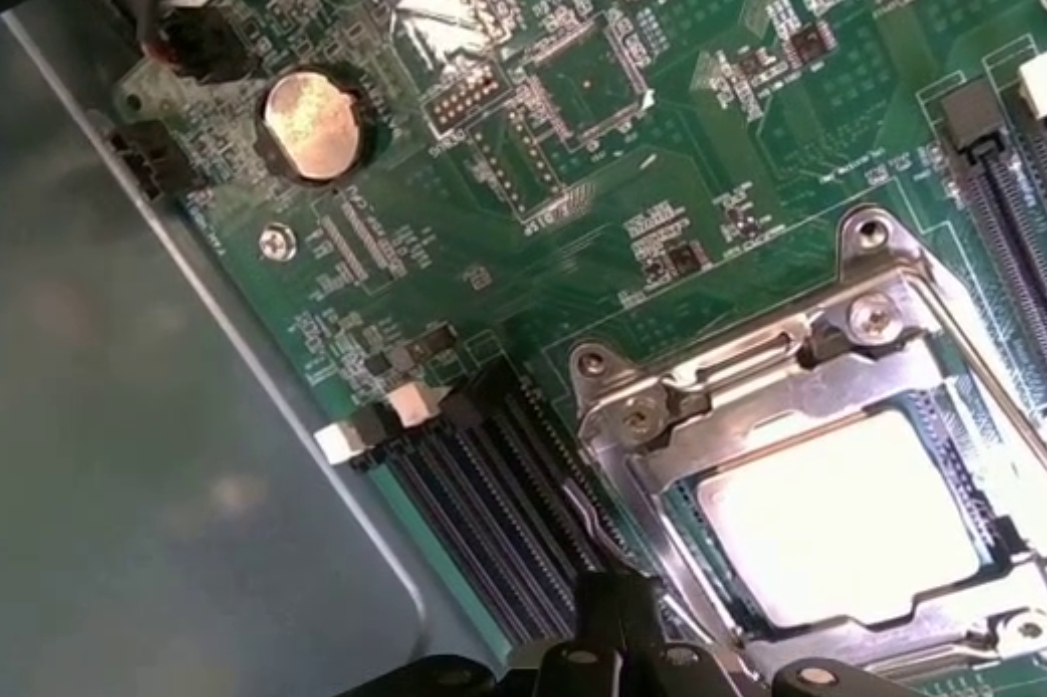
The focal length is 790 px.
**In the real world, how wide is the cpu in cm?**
Approx. 4.3 cm

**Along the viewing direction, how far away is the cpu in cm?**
Approx. 14.9 cm

